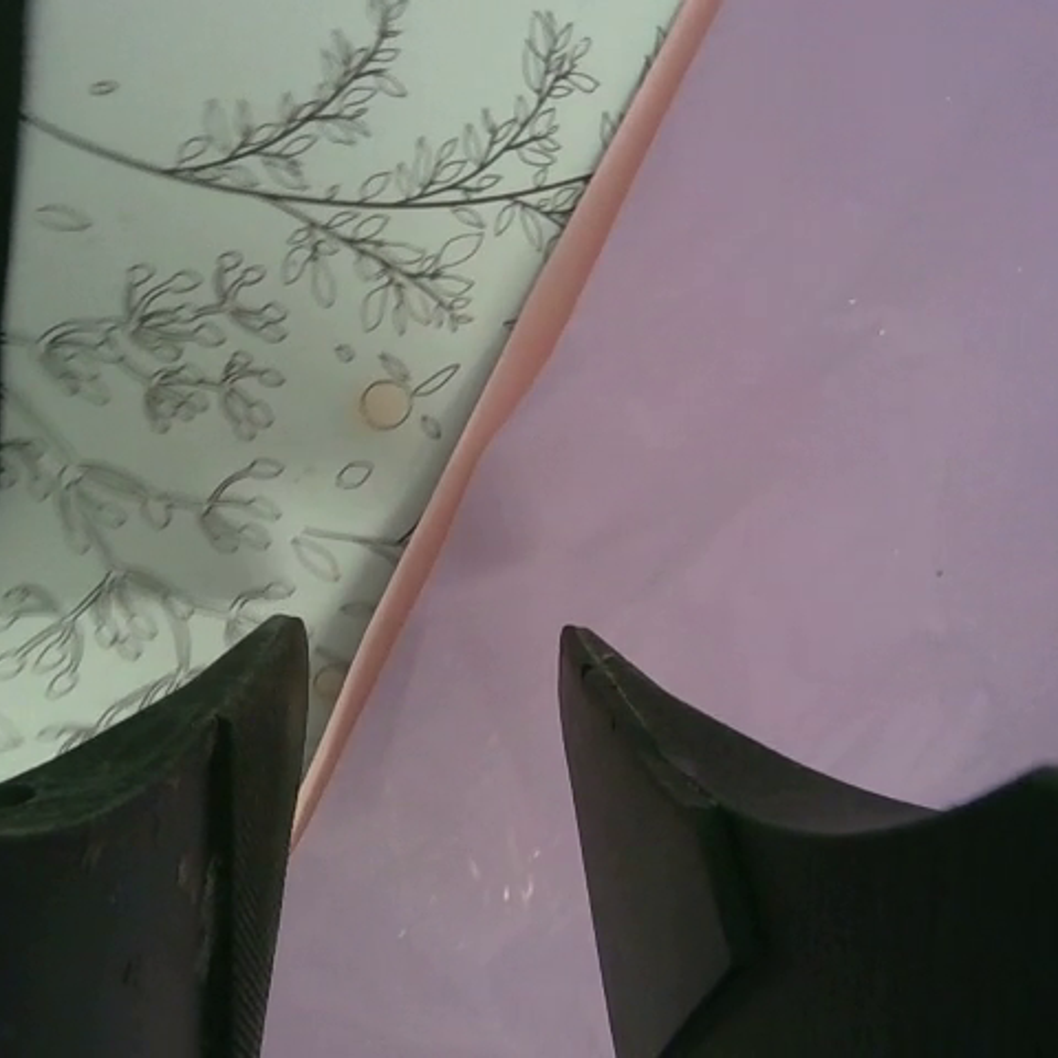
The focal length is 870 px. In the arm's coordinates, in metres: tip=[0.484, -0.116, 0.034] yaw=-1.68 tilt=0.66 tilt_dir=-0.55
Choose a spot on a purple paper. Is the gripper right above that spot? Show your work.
Purple paper: pixel (816, 457)
Going straight down, the gripper lands at: (400, 602)
Gap right in the picture: about 0.093 m
Gap up in the picture: about 0.022 m
Picture right, in the arm's axes = (cos(yaw), sin(yaw)) = (cos(-1.68), sin(-1.68)) = (-0.109, -0.994)
Picture up, in the arm's axes = (-sin(yaw), cos(yaw)) = (0.994, -0.109)
Move = gap right * picture right + gap up * picture up = 0.093 * (-0.109, -0.994) + 0.022 * (0.994, -0.109) = (0.012, -0.095) m
Goal = tip + move = (0.484, -0.116) + (0.012, -0.095) = (0.496, -0.211) m
Length of the move = sqrt(0.012^2 + (-0.095)^2) = 0.096 m
Lined up (within 0.02 m)? 0.096 >= 0.02, so no
